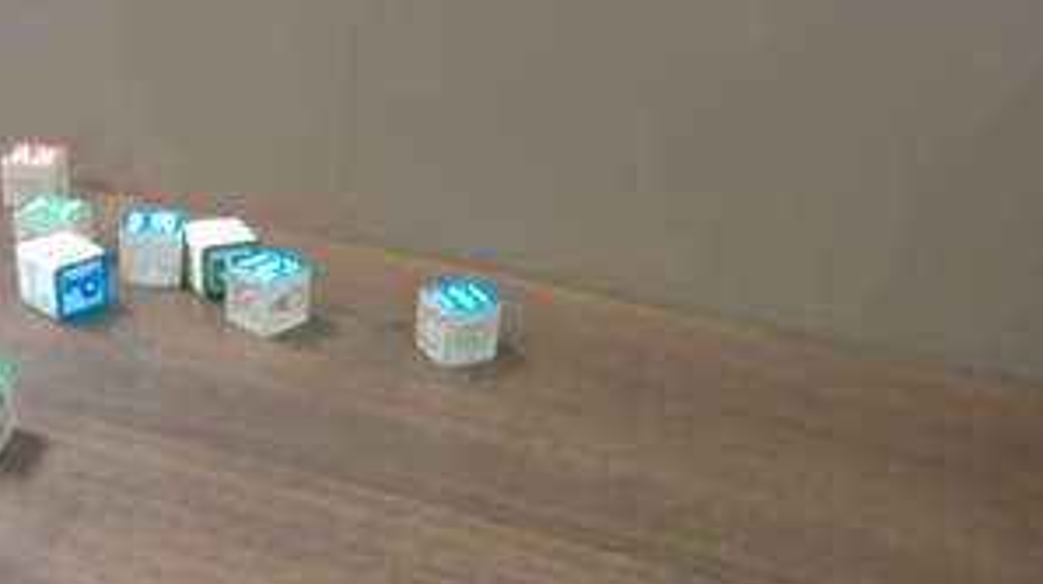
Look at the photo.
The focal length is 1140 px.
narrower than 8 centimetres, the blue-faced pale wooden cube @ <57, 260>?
yep
